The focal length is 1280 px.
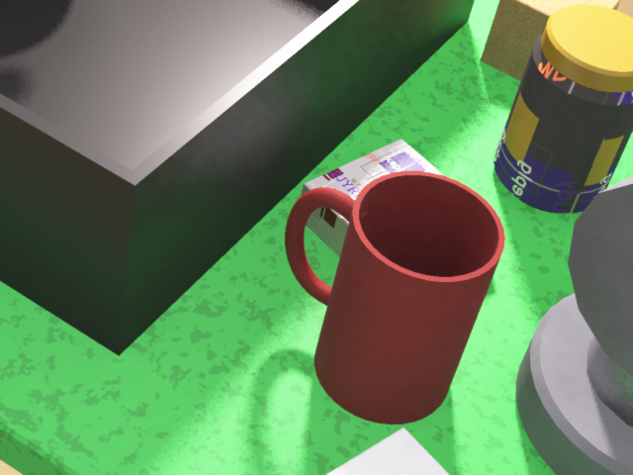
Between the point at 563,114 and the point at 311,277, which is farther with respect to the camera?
the point at 563,114

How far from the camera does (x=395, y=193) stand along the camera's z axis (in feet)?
2.071

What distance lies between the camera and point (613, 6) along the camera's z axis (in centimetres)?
85.7

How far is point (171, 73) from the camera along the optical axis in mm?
816

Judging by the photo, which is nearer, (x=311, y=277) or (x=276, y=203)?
(x=311, y=277)

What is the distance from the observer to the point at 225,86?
2.676ft

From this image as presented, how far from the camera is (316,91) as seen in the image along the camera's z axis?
2.344 ft

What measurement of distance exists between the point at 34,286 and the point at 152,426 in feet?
0.326

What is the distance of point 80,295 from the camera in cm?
64.2

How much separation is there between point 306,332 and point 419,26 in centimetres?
24.2

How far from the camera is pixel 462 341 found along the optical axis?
24.63 inches

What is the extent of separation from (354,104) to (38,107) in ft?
0.627

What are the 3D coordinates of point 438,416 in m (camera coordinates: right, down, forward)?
(0.063, 0.092, 0.662)

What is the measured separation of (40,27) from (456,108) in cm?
27.5

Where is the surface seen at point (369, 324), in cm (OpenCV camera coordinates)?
(2.5, 4.1, 60.8)

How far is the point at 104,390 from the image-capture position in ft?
2.092

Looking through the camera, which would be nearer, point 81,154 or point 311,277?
point 81,154

